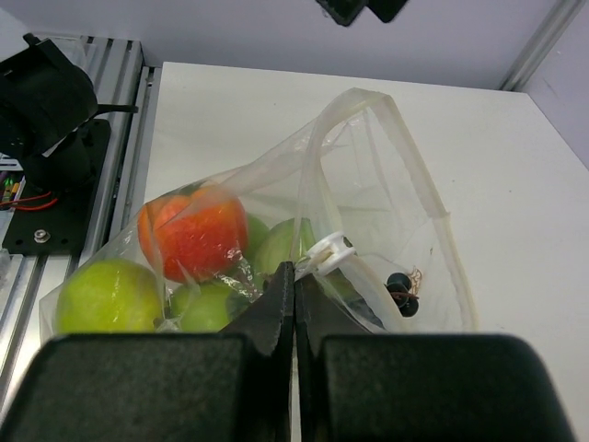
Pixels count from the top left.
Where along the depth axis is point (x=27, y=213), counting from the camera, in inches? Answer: About 14.5 in.
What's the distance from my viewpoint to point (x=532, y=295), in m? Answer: It's 0.435 m away.
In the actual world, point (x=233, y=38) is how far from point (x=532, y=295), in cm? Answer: Just about 59.7 cm.
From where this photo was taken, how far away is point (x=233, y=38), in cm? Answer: Approximately 61.6 cm.
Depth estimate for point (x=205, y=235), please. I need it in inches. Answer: That's 9.5 in.
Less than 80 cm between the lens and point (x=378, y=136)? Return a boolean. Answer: True
